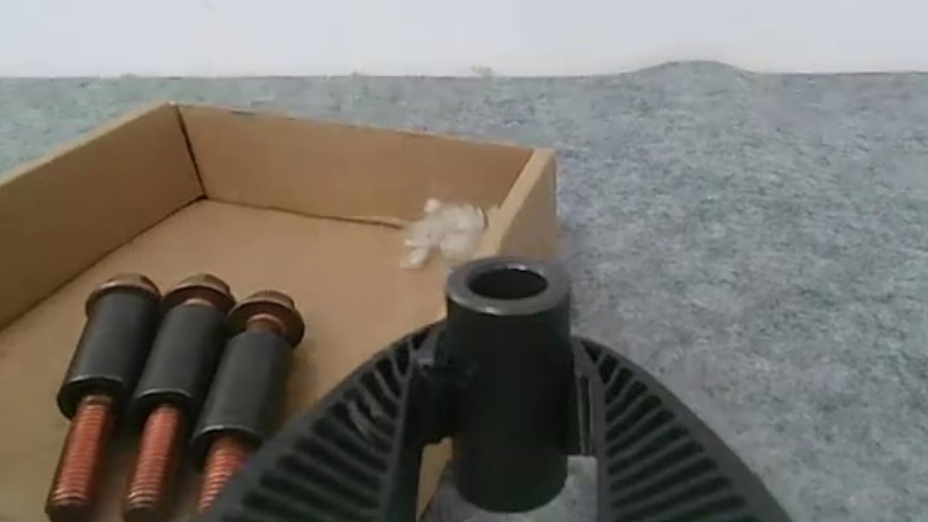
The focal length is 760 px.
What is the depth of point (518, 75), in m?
0.428
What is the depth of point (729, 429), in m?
0.196
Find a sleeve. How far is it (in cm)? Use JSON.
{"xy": [507, 401], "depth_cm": 11.0}
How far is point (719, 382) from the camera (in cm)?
21.1
